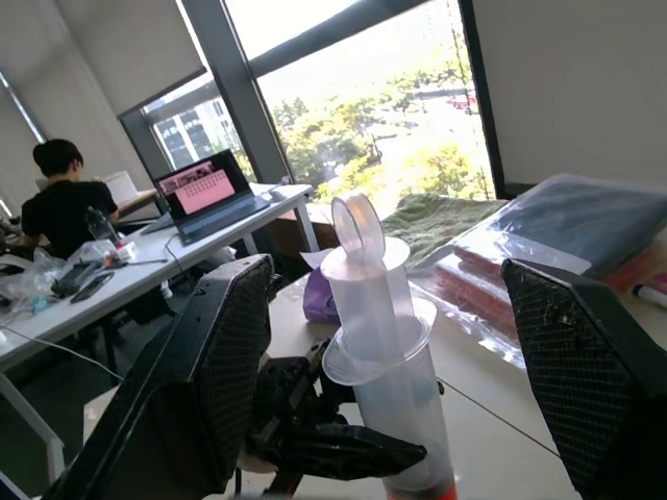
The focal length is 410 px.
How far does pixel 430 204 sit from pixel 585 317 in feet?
2.62

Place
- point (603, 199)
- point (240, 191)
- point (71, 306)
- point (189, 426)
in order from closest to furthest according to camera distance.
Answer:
point (189, 426) < point (603, 199) < point (71, 306) < point (240, 191)

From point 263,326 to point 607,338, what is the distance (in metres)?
0.06

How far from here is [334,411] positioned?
28.4cm

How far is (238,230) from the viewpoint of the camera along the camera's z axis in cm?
141.2

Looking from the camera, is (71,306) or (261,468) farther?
(71,306)

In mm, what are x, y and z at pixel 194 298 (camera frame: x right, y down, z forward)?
(-24, 9, 75)

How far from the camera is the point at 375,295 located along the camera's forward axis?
0.21m

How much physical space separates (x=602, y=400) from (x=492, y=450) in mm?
350

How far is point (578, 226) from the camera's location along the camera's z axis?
0.50 m

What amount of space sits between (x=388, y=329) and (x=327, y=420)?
0.10 meters

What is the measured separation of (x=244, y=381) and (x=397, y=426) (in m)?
0.19

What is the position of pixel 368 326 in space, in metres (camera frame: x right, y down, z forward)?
(0.022, 0.040, 0.219)

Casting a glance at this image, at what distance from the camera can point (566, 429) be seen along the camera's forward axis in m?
0.07

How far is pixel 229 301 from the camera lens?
0.07 m

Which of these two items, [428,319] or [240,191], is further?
[240,191]

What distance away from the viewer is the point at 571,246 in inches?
18.75

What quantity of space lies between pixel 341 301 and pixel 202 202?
1.45 m

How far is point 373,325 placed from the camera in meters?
0.22

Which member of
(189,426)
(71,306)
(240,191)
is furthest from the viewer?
(240,191)

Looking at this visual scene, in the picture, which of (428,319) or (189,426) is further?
(428,319)

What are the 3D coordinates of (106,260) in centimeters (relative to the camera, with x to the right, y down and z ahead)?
(-80.2, 3.7, 150.2)

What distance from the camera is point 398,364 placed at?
0.22m
